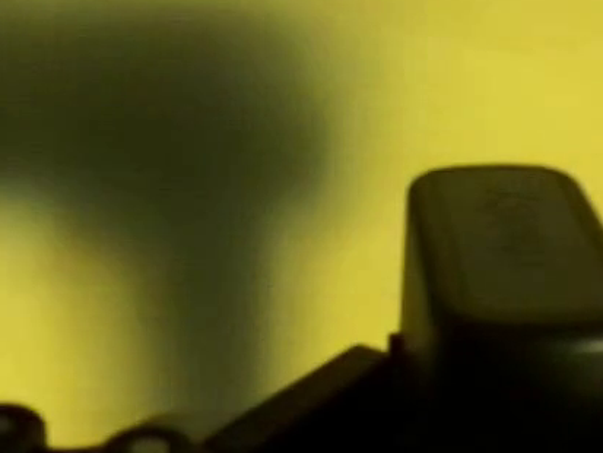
Checking: how far is the spot at [338, 127] from my camera right now? Tell me briefly. -> I'd estimate 8.4 inches.
Camera distance of the spot at [384, 208]? Tell me briefly. -> The depth is 9.0 inches.
Looking at this photo, what's the depth of the spot at [196, 103]? Tell me briefly. -> That's 7.8 inches.
Order the spot at [586, 86] and the spot at [478, 282] by distance to the camera: which is closest? Tell me briefly. -> The spot at [478, 282], it seems.
How far away from the viewer does the spot at [412, 51] sit? Tell me briefly. -> It's 8.5 inches away.
the depth at the spot at [22, 79]? Tell me briefly. -> About 7.1 inches.
